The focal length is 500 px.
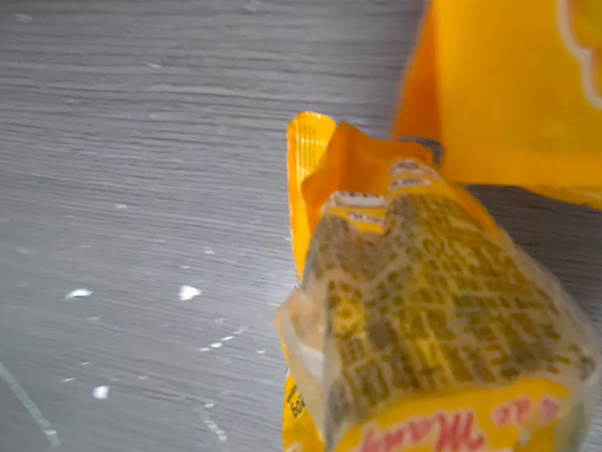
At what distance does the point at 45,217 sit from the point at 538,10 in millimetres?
270

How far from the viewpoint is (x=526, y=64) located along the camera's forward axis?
0.114m

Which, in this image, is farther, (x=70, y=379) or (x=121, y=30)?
(x=70, y=379)

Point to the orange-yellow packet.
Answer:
(422, 360)

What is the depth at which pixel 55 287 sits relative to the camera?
0.322 meters

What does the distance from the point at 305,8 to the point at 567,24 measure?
10.8 centimetres

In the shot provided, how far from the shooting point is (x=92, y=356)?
0.328 meters

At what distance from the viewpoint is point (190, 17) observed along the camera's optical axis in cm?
22.3

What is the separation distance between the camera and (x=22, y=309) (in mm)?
345

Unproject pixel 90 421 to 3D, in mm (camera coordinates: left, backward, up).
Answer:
(127, -352, -118)

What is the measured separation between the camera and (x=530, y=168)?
120 millimetres

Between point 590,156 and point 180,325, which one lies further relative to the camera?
point 180,325

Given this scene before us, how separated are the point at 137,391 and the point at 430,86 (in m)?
0.260

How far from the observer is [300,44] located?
0.200 m

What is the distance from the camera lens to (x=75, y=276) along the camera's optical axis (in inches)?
12.22

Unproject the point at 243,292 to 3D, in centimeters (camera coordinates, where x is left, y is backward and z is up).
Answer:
(2.4, -25.4, -3.1)

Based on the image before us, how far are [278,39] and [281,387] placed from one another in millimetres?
153
